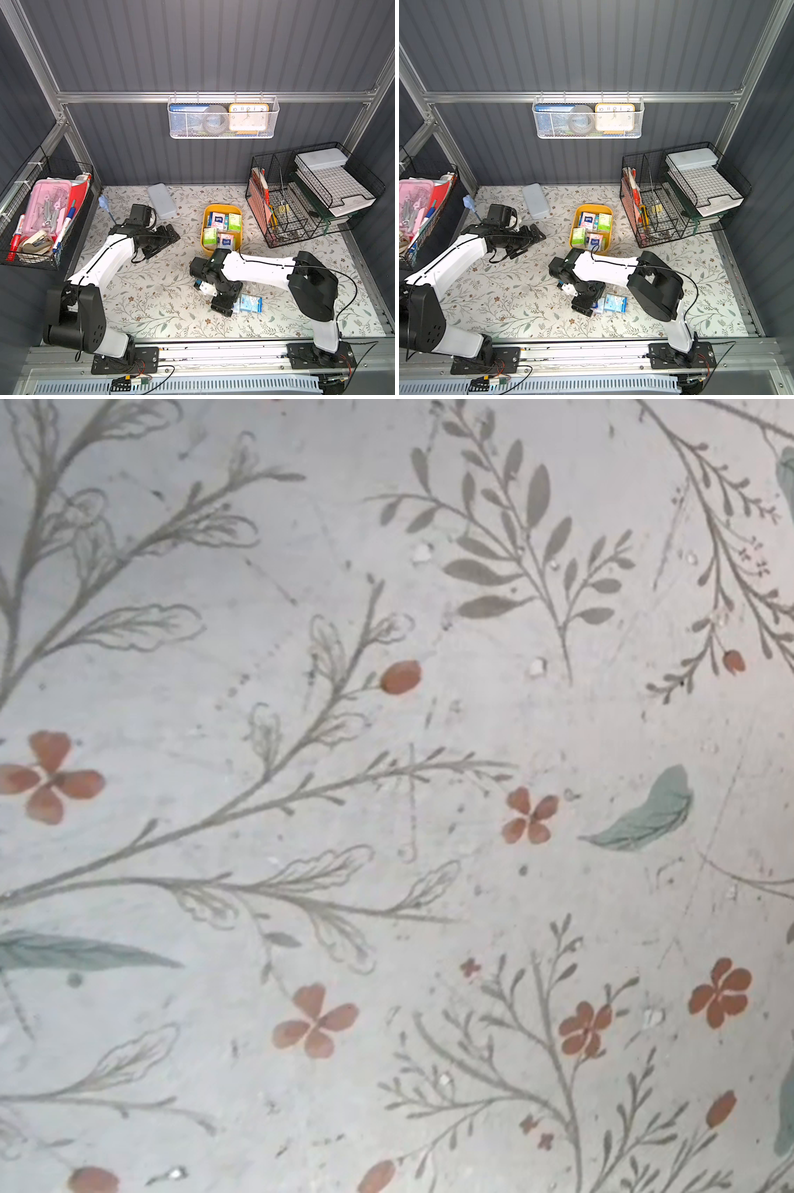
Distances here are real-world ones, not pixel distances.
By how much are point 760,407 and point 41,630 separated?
0.143m

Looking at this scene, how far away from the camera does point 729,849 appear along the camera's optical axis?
0.707 feet

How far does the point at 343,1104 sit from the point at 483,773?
0.067m

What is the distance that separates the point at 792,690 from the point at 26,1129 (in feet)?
0.551

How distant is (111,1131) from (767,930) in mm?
139

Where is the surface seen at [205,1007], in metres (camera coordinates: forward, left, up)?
(0.198, 0.031, -0.035)

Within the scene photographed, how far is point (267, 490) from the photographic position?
0.179 m

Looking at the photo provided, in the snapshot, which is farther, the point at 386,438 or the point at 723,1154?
the point at 723,1154

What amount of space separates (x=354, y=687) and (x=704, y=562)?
0.258 feet

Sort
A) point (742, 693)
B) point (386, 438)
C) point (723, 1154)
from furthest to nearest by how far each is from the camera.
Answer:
point (723, 1154)
point (742, 693)
point (386, 438)

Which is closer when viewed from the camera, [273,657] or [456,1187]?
[273,657]

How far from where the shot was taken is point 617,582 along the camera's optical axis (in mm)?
196

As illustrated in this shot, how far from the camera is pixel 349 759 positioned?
193 mm

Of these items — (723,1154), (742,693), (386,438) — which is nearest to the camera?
(386,438)

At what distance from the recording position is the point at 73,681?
0.181m

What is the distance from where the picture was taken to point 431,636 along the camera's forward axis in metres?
0.190

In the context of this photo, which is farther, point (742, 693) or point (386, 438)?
point (742, 693)

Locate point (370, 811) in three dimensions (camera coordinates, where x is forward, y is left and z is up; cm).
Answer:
(19.5, 0.3, -0.3)

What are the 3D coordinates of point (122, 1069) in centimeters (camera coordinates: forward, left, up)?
(19.7, 4.3, -4.4)

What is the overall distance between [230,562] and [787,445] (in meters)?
0.120

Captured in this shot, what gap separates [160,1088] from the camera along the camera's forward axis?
0.199 metres

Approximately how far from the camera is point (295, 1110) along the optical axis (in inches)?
8.08

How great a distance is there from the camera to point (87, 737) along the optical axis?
0.183 metres
